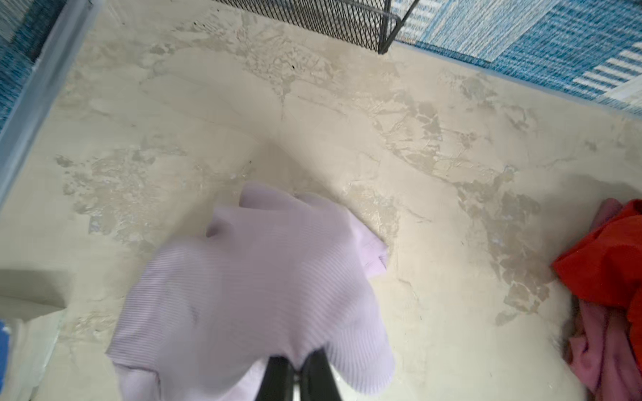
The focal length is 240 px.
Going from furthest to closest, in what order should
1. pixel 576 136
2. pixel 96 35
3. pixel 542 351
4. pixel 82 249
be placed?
1. pixel 576 136
2. pixel 542 351
3. pixel 96 35
4. pixel 82 249

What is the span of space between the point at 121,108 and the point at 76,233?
139 millimetres

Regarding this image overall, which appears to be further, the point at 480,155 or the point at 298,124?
the point at 480,155

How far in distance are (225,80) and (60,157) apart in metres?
0.199

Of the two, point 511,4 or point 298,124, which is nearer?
point 298,124

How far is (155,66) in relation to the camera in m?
0.281

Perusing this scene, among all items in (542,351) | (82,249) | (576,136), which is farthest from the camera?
(576,136)

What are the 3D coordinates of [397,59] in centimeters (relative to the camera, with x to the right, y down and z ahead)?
(11.2, -19.7, 36.9)

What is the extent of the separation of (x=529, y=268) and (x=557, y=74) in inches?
12.24

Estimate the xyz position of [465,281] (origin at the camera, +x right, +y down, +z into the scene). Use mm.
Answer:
(176, 93, 324)

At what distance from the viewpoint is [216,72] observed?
29.8 cm

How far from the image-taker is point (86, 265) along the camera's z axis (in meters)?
0.227

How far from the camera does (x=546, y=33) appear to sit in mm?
372

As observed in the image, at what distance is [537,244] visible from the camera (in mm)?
360

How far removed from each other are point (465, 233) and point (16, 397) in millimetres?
477

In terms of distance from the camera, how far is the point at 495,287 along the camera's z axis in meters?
0.333

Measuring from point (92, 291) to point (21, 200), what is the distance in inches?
4.64

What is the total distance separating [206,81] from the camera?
29.3 cm

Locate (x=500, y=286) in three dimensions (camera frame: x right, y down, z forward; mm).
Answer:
(224, 101, 334)

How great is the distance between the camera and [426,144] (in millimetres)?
350

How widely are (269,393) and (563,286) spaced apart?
0.446m

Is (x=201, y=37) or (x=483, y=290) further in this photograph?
(x=483, y=290)

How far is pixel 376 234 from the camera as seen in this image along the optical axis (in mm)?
307
